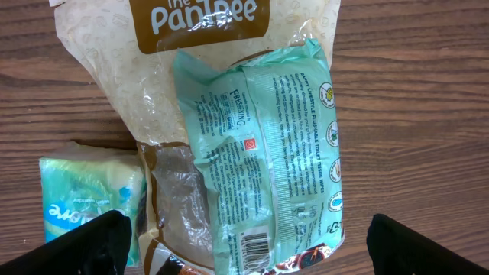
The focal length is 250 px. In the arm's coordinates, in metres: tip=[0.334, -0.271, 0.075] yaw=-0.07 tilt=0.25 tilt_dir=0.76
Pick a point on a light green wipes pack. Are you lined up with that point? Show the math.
Light green wipes pack: pixel (258, 110)
Going straight down, the gripper lands at: (234, 194)
Gap right in the picture ≈ 0.012 m
Gap up in the picture ≈ 0.040 m
Picture right, in the arm's axes = (cos(yaw), sin(yaw)) = (cos(-0.07), sin(-0.07)) = (0.998, -0.070)
Picture up, in the arm's axes = (-sin(yaw), cos(yaw)) = (0.070, 0.998)
Move = gap right · picture right + gap up · picture up = 0.012 · (0.998, -0.070) + 0.040 · (0.070, 0.998) = (0.015, 0.039) m
Goal = tip + move = (0.334, -0.271) + (0.015, 0.039) = (0.349, -0.232) m
Distance to move = √(0.015² + 0.039²) = 0.042 m
Lined up (within 0.02 m)? 0.042 ≥ 0.02, so no
